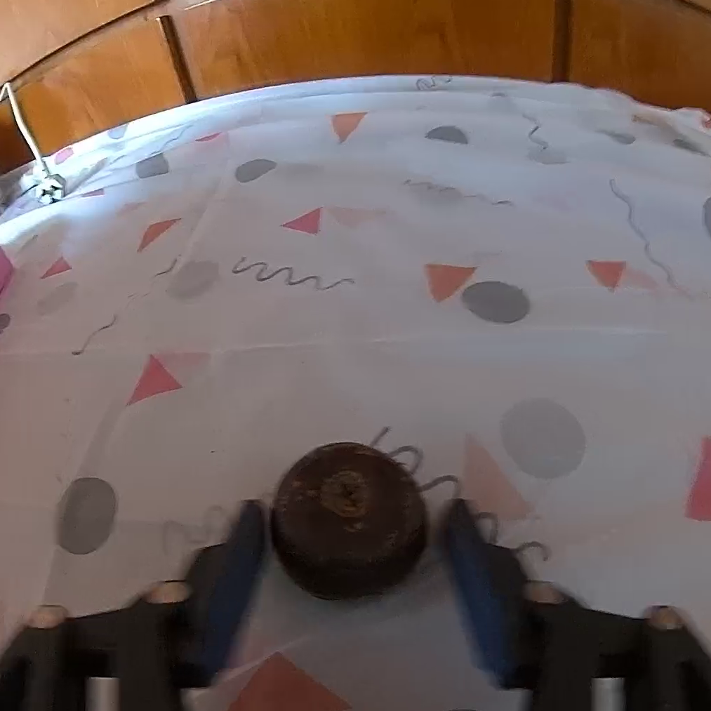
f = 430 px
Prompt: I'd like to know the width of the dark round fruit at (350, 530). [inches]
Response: My estimate is 1.6 inches.

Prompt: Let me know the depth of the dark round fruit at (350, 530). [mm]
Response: Maybe 103 millimeters.

